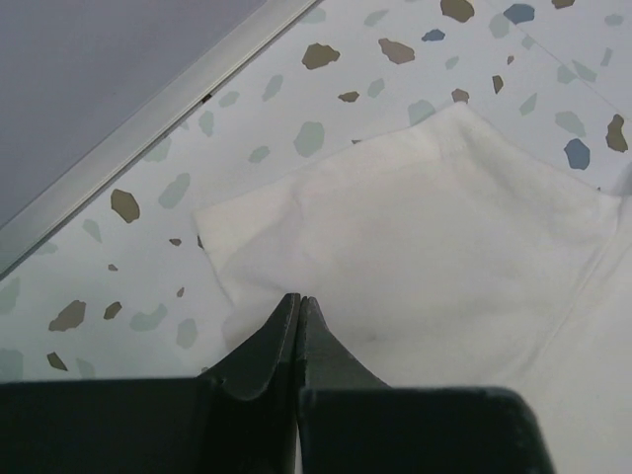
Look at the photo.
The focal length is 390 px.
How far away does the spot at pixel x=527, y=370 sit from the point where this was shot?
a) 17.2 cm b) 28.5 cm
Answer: a
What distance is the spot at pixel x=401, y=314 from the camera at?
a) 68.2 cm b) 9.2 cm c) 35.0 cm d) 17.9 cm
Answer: d
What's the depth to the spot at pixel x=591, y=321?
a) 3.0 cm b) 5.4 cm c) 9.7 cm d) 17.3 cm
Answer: d
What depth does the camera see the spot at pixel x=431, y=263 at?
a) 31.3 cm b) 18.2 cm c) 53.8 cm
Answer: b
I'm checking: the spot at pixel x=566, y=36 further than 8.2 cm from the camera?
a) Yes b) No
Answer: a
